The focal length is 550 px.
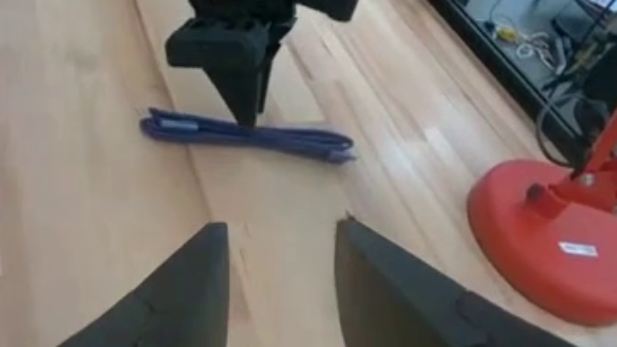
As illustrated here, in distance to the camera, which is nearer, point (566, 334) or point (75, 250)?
point (75, 250)

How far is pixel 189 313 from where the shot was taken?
6.6cm

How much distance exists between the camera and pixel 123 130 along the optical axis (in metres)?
0.399

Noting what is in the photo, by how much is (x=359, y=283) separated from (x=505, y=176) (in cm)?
42.7

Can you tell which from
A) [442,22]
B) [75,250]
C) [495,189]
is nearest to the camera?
[75,250]

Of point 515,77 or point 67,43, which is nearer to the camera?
point 67,43

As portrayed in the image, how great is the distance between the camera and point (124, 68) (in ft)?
1.449

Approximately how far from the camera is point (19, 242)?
1.028 feet

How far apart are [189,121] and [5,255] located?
6.44 inches

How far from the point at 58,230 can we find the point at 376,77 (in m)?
0.352

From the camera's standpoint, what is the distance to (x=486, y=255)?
455mm

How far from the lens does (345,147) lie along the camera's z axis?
0.460m

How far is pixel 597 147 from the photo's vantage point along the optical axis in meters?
0.427

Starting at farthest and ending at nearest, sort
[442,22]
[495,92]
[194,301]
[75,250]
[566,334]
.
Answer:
1. [442,22]
2. [495,92]
3. [566,334]
4. [75,250]
5. [194,301]

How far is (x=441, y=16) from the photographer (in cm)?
70.5

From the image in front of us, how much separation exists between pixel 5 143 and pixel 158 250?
13.1 cm

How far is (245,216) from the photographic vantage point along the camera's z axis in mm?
391

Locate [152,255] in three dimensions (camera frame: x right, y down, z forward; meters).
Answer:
(-0.100, 0.052, 0.343)

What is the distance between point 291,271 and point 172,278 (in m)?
0.304

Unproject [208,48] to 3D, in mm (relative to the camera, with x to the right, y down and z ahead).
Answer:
(-58, -72, 311)

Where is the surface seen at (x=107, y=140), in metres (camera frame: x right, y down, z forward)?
(-0.147, -0.024, 0.388)

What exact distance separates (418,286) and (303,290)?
297 millimetres

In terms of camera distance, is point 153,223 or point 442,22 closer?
point 153,223
